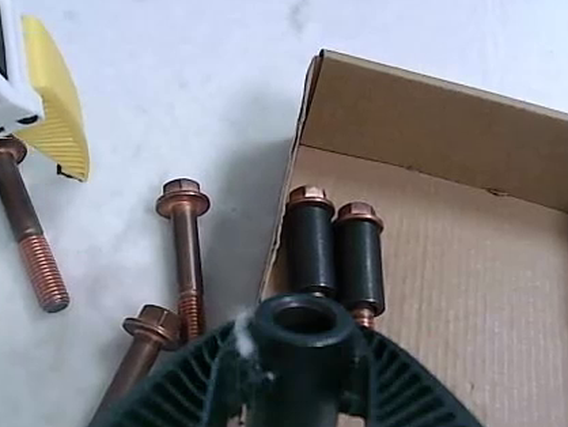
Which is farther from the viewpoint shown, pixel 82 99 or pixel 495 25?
pixel 495 25

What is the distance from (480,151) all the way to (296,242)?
0.093 m

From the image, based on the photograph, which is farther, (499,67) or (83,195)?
(499,67)

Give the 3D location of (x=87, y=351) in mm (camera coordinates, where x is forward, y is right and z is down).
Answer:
(210, -66, 47)

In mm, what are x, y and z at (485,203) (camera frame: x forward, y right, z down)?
(272, 91, -5)

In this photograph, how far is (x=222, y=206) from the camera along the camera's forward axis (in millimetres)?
253

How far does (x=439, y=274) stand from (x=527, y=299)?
0.038m

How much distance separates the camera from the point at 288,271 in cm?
22.7

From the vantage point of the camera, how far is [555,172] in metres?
0.259

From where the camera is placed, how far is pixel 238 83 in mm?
295

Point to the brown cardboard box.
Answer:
(483, 127)

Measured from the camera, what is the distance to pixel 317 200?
0.766 ft

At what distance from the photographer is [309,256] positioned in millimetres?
223

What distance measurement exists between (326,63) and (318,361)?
0.149m

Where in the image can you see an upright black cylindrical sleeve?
(295,399)

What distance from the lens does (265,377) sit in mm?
120

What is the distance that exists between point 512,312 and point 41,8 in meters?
0.255

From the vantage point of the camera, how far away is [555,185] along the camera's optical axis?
0.871 feet

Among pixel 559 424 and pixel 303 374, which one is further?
pixel 559 424
